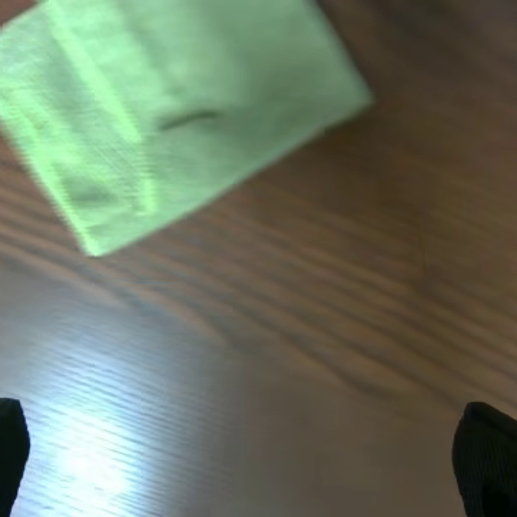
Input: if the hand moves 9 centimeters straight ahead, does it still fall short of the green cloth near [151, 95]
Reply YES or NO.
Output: YES
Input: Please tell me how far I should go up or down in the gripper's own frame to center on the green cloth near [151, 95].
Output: up by 4.4 centimeters
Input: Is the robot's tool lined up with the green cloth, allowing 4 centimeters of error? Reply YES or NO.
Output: NO
